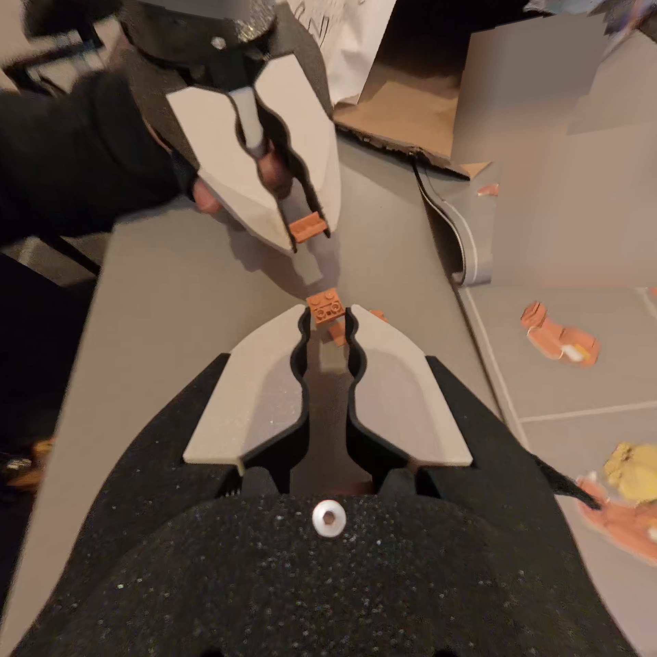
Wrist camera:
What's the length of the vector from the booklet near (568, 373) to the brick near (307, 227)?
roughly 17.1 cm
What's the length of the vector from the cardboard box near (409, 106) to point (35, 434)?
roughly 43.4 cm
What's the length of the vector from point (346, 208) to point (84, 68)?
roughly 44.9 cm
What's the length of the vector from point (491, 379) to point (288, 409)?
roughly 14.2 cm
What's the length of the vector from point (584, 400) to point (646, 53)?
roughly 37.1 cm
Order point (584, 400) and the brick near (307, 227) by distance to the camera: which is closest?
the brick near (307, 227)
